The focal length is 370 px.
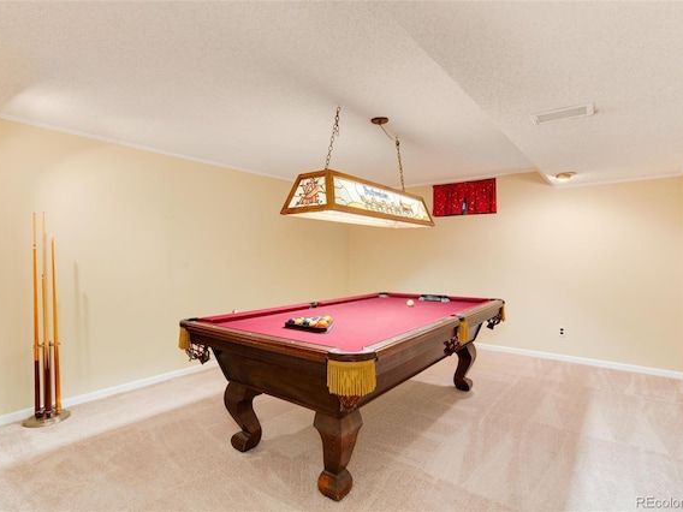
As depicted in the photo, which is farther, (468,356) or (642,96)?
(468,356)

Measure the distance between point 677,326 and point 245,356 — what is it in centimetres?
456

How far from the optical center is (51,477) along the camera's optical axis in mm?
2076

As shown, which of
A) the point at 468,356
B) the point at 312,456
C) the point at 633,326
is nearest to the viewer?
the point at 312,456

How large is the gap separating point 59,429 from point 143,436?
27.2 inches

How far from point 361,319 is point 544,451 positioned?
1444mm

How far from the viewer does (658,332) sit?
4.17 metres

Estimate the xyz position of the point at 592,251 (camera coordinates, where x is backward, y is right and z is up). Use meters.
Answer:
(-4.50, 2.94, 0.05)

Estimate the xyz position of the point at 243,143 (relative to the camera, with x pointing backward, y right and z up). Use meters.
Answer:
(-3.60, -0.96, 1.09)

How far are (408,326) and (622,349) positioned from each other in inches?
132

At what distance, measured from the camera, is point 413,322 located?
2600 mm

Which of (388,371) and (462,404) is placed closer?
(388,371)

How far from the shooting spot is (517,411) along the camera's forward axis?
3088 mm

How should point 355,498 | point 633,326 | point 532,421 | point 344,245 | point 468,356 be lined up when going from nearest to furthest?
1. point 355,498
2. point 532,421
3. point 468,356
4. point 633,326
5. point 344,245

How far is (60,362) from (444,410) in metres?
3.25

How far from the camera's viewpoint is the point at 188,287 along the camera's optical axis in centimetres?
403

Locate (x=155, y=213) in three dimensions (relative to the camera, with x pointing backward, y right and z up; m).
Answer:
(-3.76, -1.91, 0.44)

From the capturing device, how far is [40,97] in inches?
99.4

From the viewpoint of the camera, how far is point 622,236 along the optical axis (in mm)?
4347

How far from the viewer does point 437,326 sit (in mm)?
2361

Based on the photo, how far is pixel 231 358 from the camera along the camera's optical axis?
2339mm

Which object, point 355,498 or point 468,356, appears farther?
point 468,356

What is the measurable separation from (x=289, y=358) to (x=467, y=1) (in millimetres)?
1670
